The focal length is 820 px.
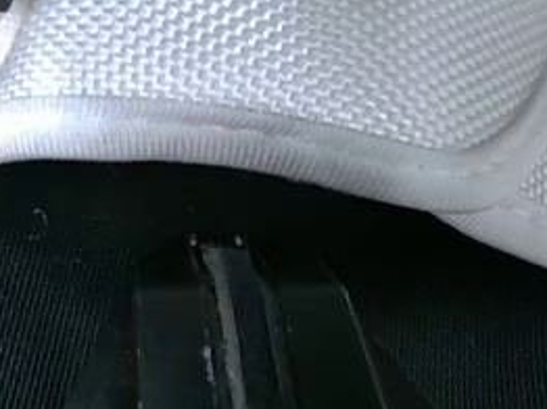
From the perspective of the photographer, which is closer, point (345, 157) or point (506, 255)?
point (345, 157)

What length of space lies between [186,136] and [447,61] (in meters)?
0.031

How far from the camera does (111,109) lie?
3.19 inches

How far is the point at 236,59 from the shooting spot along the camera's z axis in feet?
0.272

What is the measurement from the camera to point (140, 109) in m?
0.081

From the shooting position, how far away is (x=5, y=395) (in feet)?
0.292

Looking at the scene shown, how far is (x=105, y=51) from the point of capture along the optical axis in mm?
83

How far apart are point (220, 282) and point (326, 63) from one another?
0.025m

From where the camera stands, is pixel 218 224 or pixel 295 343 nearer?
pixel 295 343

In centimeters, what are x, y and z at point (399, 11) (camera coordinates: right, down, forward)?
(1.3, -2.1, 9.0)

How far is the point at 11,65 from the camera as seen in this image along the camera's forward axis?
0.282 feet

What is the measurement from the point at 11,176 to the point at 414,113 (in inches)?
1.82

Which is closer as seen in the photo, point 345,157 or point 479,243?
point 345,157

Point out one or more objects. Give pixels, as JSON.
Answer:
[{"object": "black insole", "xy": [99, 307]}]

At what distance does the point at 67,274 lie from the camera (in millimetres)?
93

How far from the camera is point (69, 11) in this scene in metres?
0.085

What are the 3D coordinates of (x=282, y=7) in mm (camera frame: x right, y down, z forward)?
(1, -20, 85)
